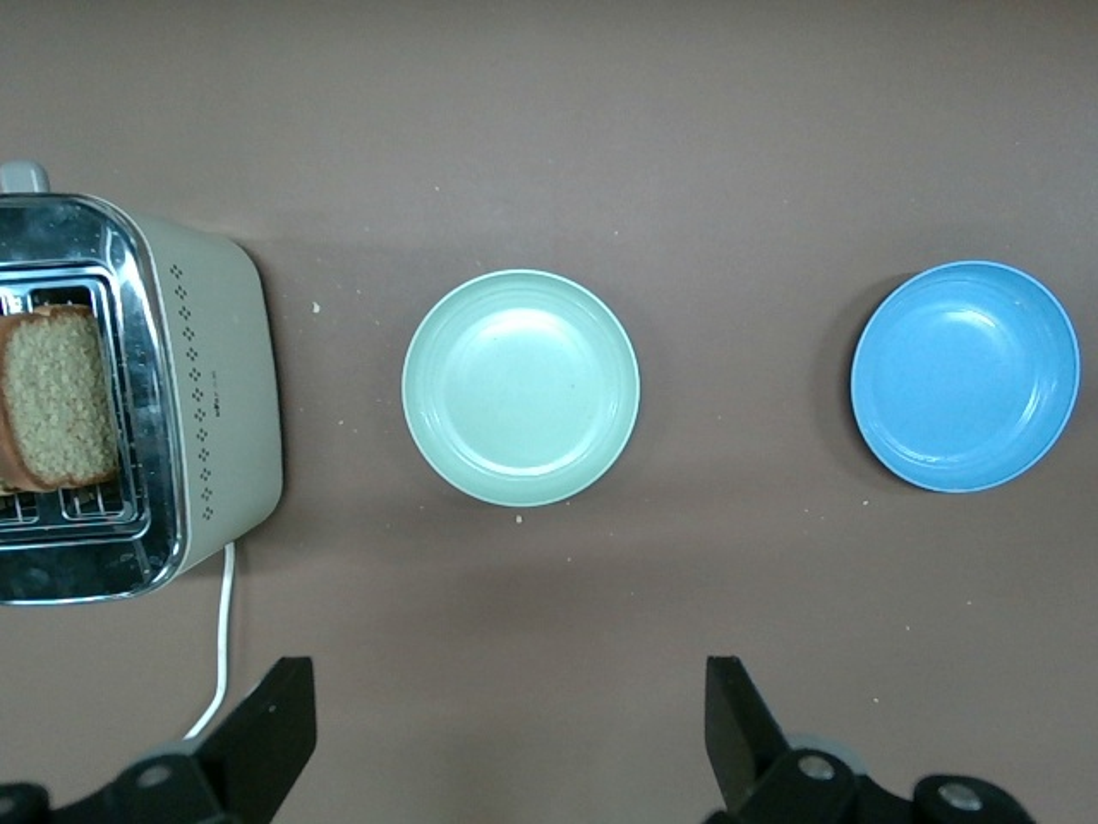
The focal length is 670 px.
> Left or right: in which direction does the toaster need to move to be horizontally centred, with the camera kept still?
right
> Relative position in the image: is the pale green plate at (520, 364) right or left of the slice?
right
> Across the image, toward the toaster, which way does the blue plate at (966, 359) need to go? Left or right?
left
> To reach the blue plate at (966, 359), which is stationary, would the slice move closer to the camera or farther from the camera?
farther
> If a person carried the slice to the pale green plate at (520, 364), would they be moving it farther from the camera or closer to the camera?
farther
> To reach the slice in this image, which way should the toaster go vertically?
down
